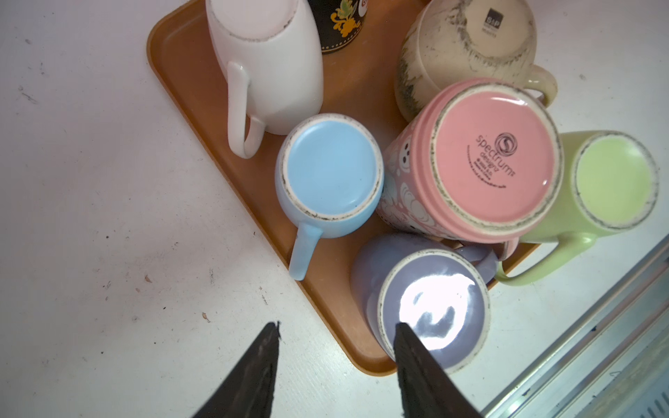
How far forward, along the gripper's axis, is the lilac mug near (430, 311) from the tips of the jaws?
Still 1.7 in.
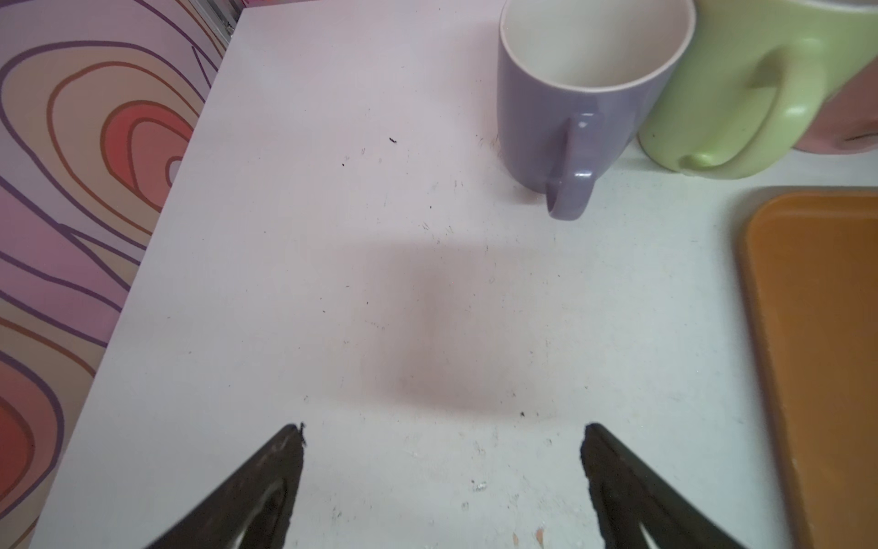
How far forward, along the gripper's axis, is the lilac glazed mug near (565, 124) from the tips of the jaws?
Still 3.9 in.
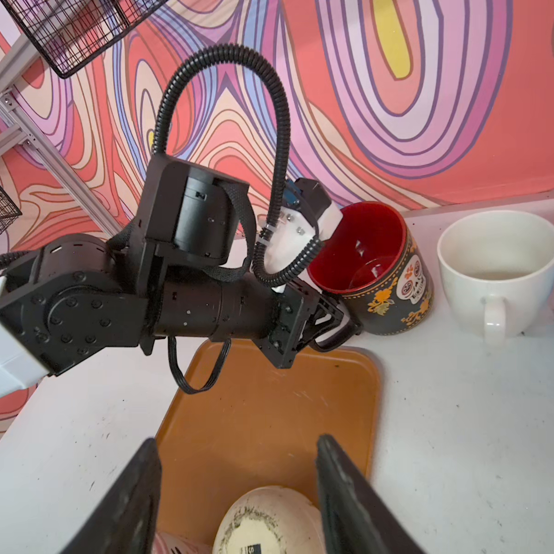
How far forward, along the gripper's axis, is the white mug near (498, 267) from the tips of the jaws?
Still 8.6 in.
